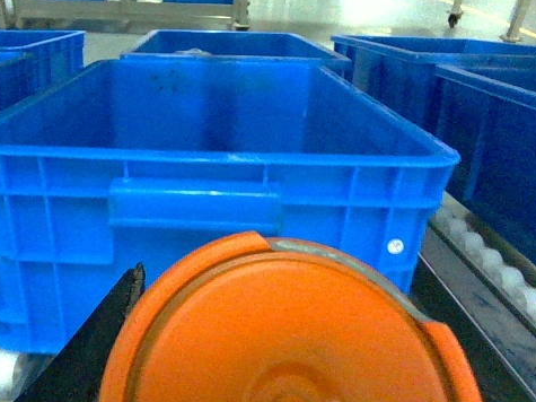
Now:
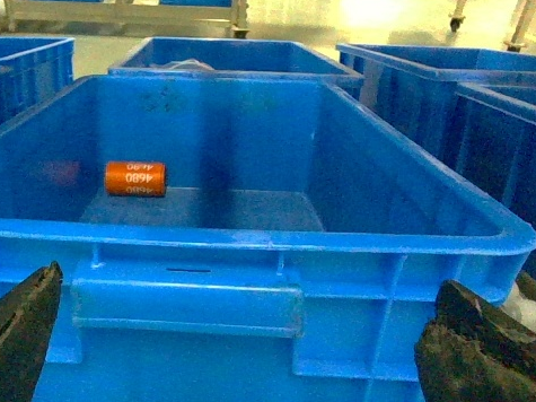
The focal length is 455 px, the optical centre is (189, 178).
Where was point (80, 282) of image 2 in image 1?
[115, 192]
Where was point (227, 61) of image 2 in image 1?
[227, 49]
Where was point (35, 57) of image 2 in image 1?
[51, 46]
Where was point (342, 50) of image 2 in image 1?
[336, 40]
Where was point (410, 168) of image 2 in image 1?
[377, 123]
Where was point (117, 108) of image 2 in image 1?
[129, 89]
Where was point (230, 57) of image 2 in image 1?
[231, 46]
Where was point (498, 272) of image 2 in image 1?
[431, 185]
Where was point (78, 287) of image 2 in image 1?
[113, 195]
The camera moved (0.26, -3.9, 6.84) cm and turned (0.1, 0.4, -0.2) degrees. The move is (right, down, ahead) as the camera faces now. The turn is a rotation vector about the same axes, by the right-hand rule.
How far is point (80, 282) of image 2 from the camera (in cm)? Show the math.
Match in image 1: (115, 192)
Lens distortion: small
Without the rotation = (115, 192) rotated by (-0.1, -0.4, 0.2) degrees = (112, 193)
Parallax in y = 193 - 282 = -89 px
Pixels from centre = 193 - 178 = 15 px
Depth = (focal length * move down - pixels from centre * move ahead) / parallax = (455 * (-3.9) - 15 * 6.84) / (-89) = (-1774.5 - 102.6) / (-89) = -1877.1 / (-89) = 21.1 cm
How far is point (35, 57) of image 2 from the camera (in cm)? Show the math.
Match in image 1: (51, 46)
Lens distortion: small
Without the rotation = (51, 46) rotated by (-0.1, -0.4, 0.2) degrees = (48, 46)
Parallax in x = 48 - 35 = 13 px
Pixels from centre = 48 - 189 = -141 px
Depth = (focal length * move right - pixels from centre * move ahead) / parallax = (455 * 0.26 - (-141) * 6.84) / 13 = (118.3 - (-964.44)) / 13 = 1082.74 / 13 = 83.3 cm
